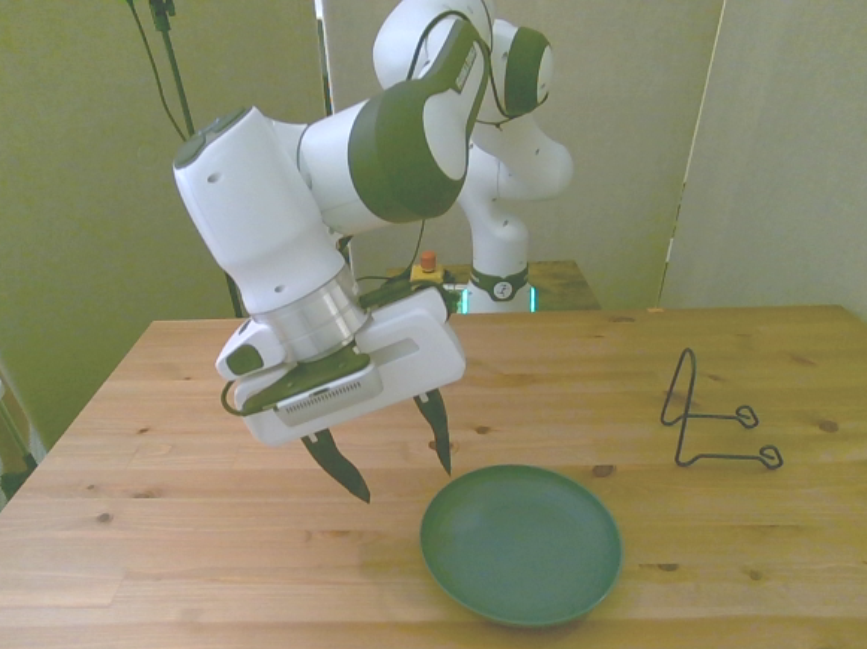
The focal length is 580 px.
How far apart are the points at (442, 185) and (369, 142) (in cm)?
6.1
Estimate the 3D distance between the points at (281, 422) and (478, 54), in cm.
38.3
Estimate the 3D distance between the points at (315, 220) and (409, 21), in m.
0.262
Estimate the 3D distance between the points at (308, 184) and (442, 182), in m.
0.109
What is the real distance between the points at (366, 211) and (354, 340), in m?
0.103
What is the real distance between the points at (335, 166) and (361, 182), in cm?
2.7
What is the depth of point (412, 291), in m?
0.469
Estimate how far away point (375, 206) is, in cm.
44.0
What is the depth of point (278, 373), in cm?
48.2
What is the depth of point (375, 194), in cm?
42.8
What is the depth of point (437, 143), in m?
0.415
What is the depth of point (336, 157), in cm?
43.4
